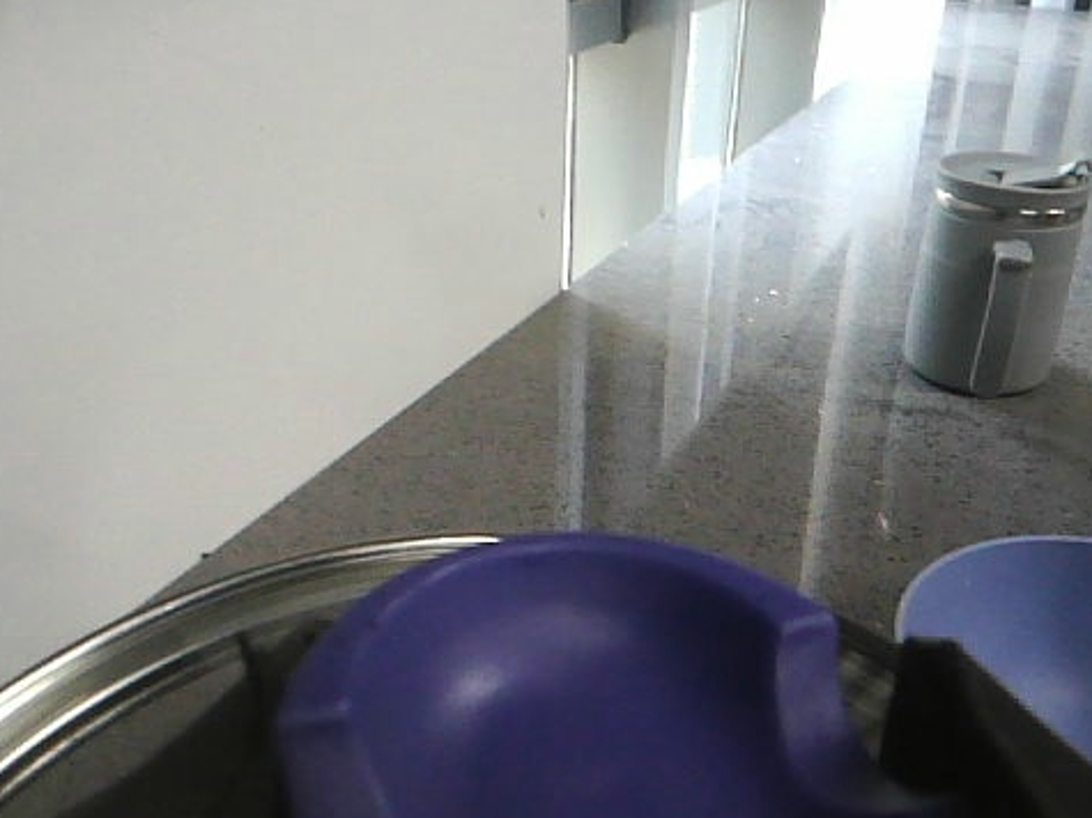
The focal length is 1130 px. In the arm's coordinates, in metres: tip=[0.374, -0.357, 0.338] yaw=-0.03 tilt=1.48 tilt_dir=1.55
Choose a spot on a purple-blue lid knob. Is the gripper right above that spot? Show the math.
Purple-blue lid knob: at (582, 782)
Where the gripper would land: (625, 710)
Error right in the picture ≈ -0.003 m
Error up in the picture ≈ -0.021 m
Picture right, in the arm's axes = (cos(yaw), sin(yaw)) = (cos(-0.03), sin(-0.03)) = (1.000, -0.030)
Picture up, in the arm's axes = (-sin(yaw), cos(yaw)) = (0.030, 1.000)
Move = error right × picture right + error up × picture up = -0.003 × (1.000, -0.030) + (-0.021) × (0.030, 1.000) = (-0.004, -0.021) m
Goal = tip + move = (0.374, -0.357) + (-0.004, -0.021) = (0.370, -0.378) m
Length of the move = √((-0.004)² + (-0.021)²) = 0.021 m
Lined up (within 0.02 m)? 0.021 ≥ 0.02, so no
